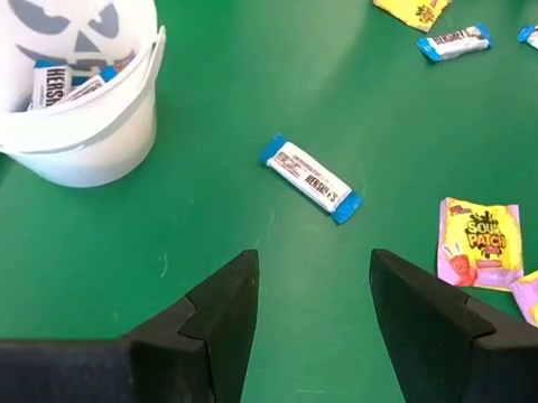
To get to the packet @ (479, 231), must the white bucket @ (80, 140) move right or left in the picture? right
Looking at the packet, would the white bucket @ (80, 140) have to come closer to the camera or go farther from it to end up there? farther
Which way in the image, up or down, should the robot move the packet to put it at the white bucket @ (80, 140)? up
